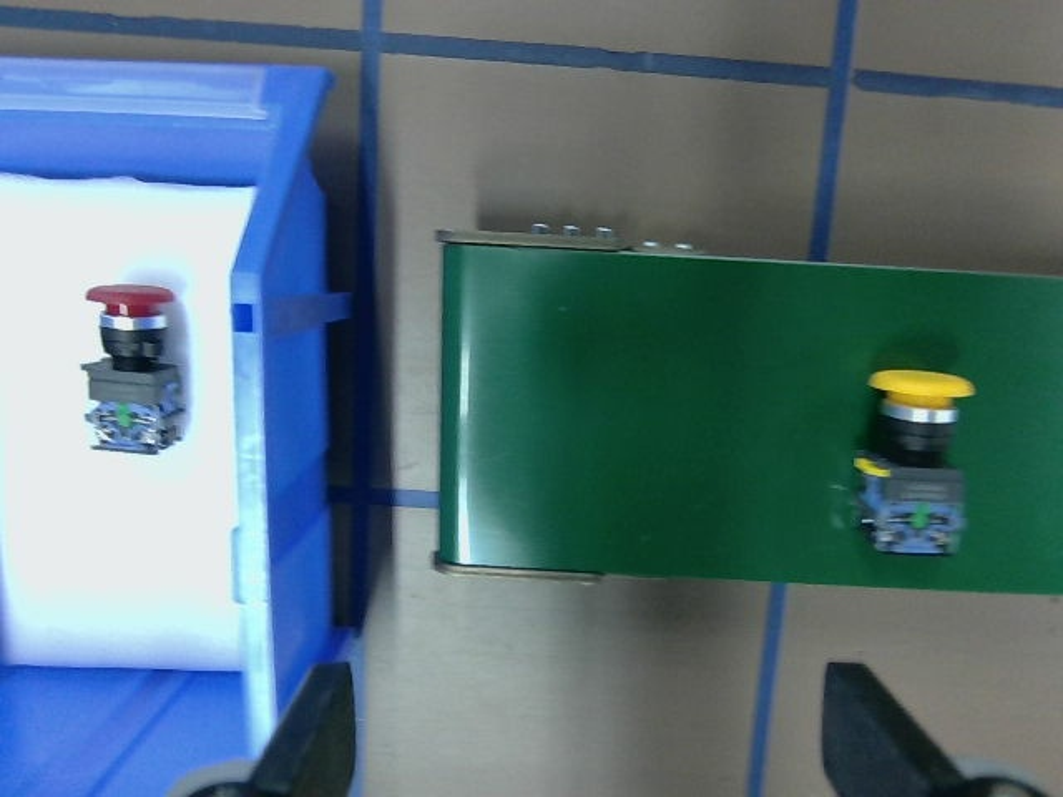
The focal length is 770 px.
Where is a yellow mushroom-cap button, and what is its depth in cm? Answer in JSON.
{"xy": [909, 389], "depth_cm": 33.9}
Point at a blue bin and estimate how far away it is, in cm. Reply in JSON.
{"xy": [117, 729], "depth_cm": 37.0}
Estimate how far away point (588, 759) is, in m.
0.460
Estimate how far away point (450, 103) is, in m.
0.395
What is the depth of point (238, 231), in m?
0.379
